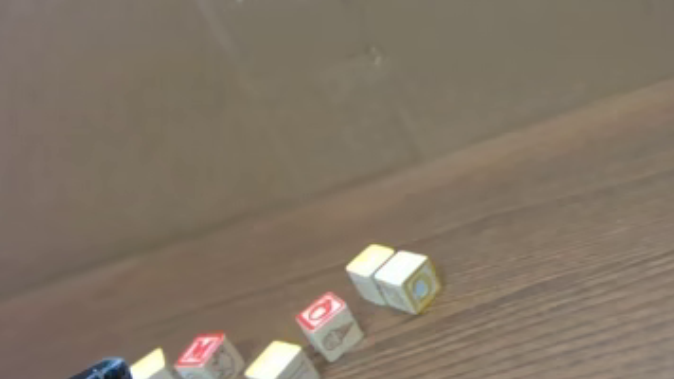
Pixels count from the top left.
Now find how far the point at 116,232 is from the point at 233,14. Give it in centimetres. approx. 34.3 centimetres
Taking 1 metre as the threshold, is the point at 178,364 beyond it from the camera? no
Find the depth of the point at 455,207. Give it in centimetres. approx. 53.0 centimetres
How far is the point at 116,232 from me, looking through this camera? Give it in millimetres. approx. 824 millimetres
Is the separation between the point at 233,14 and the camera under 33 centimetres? no
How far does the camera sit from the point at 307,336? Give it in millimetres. approx. 434 millimetres
